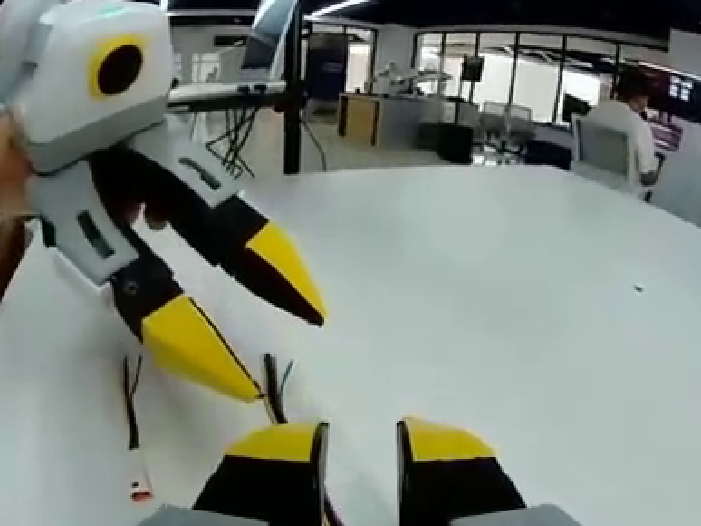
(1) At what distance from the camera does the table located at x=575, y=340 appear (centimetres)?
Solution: 25.9 centimetres
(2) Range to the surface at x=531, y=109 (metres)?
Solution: 4.774 metres
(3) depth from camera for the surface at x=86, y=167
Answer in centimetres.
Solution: 13.9 centimetres
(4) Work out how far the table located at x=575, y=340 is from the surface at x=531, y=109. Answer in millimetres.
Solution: 5608 millimetres
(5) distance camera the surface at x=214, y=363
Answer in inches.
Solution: 5.1 inches
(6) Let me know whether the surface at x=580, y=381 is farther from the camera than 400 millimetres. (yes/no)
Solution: no
